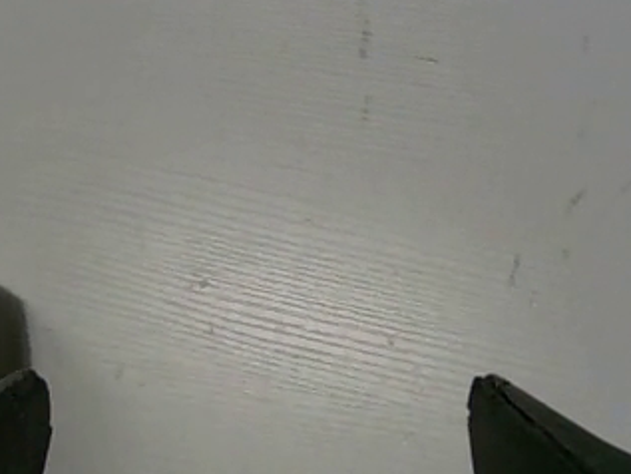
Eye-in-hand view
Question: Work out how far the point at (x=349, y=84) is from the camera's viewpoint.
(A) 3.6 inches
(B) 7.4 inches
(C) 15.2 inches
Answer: C

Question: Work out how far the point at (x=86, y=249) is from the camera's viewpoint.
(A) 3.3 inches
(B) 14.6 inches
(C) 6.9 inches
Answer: B

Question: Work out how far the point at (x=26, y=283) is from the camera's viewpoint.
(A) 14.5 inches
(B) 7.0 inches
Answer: A

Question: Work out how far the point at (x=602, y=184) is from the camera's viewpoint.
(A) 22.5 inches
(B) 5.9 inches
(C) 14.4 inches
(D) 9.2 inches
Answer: C

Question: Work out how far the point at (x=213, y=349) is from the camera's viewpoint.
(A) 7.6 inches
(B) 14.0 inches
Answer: B

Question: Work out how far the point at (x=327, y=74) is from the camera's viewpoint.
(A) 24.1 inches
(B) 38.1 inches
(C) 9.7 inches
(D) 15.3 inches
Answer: D

